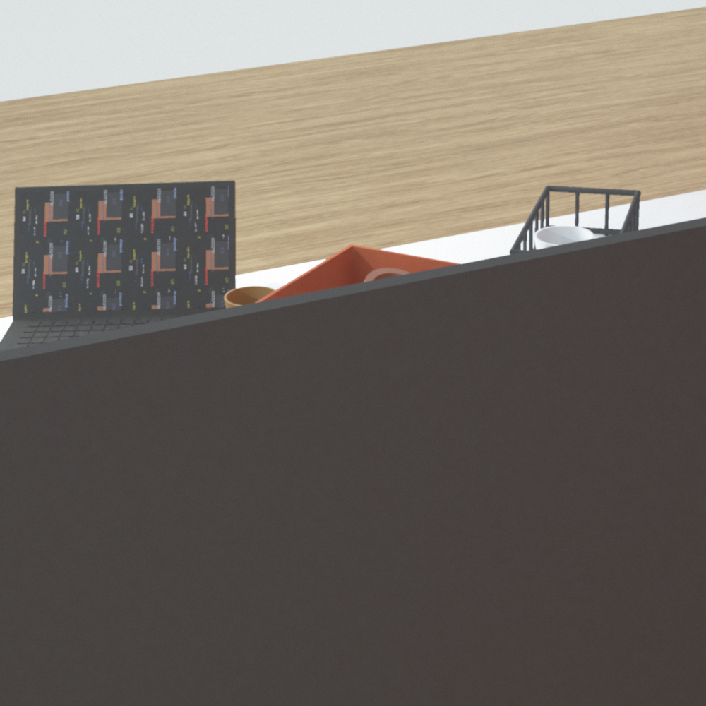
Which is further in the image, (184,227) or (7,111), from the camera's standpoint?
(7,111)

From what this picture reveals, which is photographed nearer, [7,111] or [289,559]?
[289,559]

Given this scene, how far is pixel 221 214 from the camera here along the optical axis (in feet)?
6.847

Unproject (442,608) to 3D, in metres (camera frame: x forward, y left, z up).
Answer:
(1.454, -0.088, -0.253)

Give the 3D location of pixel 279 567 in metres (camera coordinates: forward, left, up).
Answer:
(1.360, 0.068, -0.199)

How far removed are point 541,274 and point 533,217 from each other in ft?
2.802

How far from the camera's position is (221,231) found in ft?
6.833

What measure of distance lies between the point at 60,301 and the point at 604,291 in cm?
94.9

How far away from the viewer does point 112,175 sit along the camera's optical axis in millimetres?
5122

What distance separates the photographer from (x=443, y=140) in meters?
5.344

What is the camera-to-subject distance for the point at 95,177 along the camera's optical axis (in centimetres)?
510.7

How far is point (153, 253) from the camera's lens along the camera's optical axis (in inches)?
81.95

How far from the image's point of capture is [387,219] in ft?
15.043

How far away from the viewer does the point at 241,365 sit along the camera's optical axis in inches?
49.84

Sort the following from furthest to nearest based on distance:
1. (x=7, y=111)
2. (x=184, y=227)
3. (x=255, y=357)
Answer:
(x=7, y=111) > (x=184, y=227) > (x=255, y=357)

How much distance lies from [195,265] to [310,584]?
0.795 metres

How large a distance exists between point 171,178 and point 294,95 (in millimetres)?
1128

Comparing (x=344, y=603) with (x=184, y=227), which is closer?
(x=344, y=603)

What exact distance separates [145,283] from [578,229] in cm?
62.6

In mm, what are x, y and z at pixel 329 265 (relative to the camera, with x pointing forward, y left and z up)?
(1939, 31, 116)

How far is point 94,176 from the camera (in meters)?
5.115

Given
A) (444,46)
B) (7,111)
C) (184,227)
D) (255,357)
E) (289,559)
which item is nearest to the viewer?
(255,357)

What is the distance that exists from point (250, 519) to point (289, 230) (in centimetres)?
324.9
